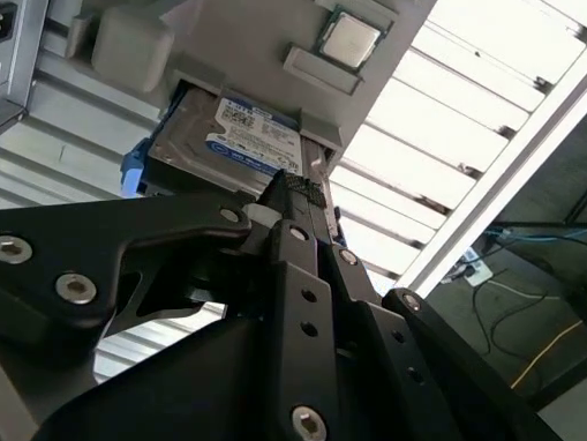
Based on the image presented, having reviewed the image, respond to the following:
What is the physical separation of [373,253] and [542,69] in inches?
7.74

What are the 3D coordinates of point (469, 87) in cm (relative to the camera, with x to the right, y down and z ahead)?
(13.1, -10.0, 35.1)

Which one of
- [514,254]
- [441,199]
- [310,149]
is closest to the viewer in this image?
[310,149]

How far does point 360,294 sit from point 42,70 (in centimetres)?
33.3

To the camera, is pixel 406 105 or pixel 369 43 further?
pixel 406 105

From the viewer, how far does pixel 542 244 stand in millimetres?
1384

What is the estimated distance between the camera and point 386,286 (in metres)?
0.449

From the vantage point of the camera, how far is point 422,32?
329 mm

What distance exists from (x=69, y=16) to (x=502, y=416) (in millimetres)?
354

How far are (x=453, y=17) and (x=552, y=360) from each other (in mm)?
1713

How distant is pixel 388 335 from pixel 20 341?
66 mm

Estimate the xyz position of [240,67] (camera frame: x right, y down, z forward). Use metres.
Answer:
(-0.039, -0.111, 0.330)

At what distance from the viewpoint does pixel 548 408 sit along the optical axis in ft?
5.781

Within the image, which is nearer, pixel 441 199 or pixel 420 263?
pixel 441 199

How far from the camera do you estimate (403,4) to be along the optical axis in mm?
310

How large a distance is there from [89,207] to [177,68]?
235 mm

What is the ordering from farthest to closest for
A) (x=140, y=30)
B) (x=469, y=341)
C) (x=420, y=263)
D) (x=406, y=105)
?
(x=469, y=341) > (x=420, y=263) > (x=406, y=105) > (x=140, y=30)

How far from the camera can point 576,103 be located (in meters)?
0.358

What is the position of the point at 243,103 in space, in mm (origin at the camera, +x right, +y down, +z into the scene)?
(-35, -83, 323)

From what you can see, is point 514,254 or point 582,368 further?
point 582,368

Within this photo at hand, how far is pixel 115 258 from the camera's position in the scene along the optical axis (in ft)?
0.261

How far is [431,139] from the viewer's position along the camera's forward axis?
0.372 meters

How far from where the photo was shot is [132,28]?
187 mm
